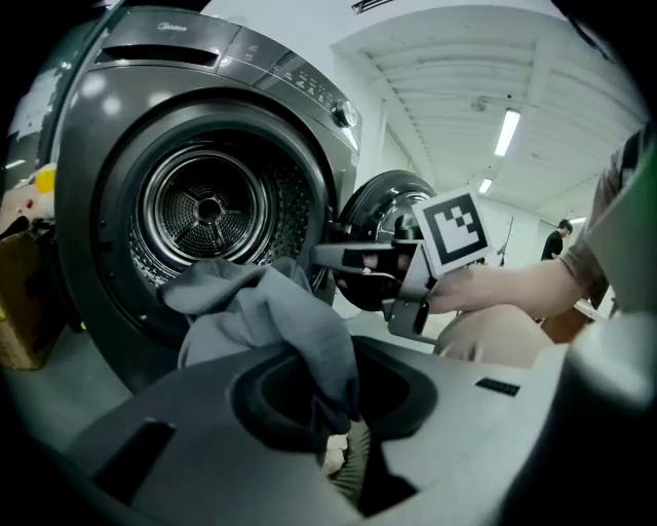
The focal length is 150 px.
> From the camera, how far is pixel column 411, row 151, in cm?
Around 290.2 centimeters.
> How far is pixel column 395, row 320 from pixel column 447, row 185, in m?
Approximately 6.841 meters.
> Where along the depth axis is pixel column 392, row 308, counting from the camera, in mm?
The depth is 158 millimeters.
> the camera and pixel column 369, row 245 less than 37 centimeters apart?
Yes
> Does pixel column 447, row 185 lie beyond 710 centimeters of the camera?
No
